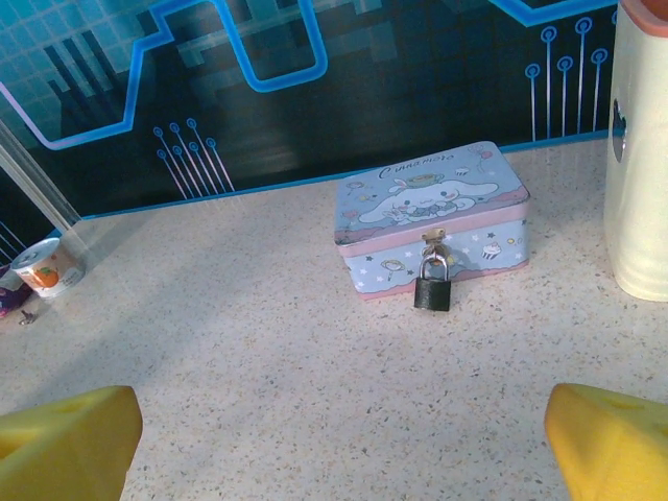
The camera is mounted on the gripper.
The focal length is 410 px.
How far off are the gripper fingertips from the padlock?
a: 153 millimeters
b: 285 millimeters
b

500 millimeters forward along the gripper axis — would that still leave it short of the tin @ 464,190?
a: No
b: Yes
a

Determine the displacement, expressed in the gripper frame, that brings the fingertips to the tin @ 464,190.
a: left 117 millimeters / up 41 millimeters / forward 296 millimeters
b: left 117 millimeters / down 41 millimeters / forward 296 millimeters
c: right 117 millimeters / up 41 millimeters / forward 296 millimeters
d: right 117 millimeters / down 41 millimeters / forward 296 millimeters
d

